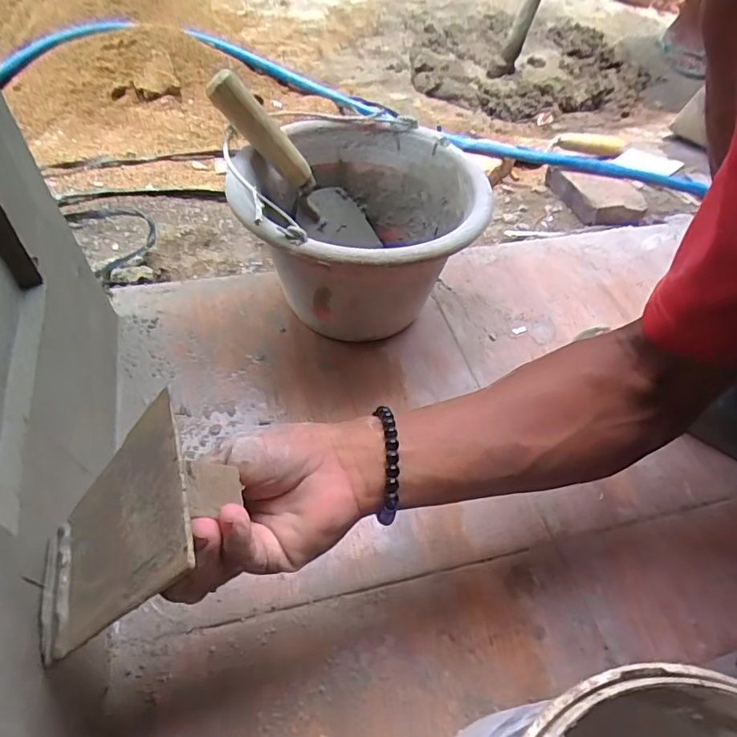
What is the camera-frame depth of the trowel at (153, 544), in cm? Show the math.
Opposite edges: (204, 460), (46, 667)
Real size parallel to the image plane ≈ 13.4 cm
Apparent size = √((204 - 46)² + (667 - 460)²) = 260 px
Focal length ≈ 510 px
Depth = focal length · real size / apparent size = 510 · 13.4 / 260 = 26.3 cm
